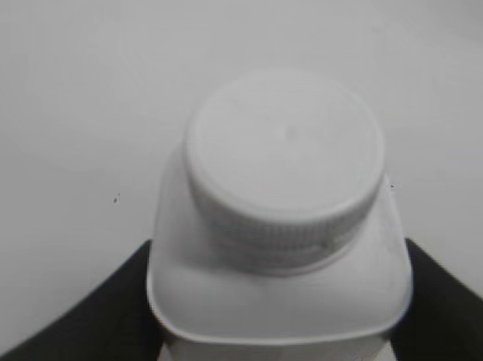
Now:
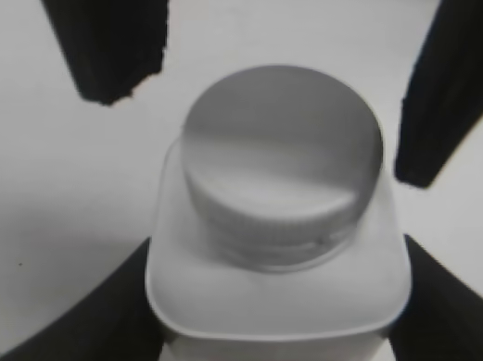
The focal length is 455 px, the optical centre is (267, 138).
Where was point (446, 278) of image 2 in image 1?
on the gripper
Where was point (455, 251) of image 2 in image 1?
out of view
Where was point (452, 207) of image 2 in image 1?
out of view
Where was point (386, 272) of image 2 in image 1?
moved
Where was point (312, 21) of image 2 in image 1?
[425, 41]
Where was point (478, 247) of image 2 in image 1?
out of view
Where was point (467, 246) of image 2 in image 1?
out of view
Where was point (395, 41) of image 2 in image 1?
out of view
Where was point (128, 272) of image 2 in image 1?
on the gripper
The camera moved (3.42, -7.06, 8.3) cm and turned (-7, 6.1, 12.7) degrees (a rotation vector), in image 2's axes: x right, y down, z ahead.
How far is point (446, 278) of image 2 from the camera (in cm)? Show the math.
In image 1: it moves with the camera, so can't triangulate
Depth ≈ 9.4 cm
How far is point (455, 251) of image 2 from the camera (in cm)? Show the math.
In image 1: out of view, so can't triangulate
Depth ≈ 18.5 cm
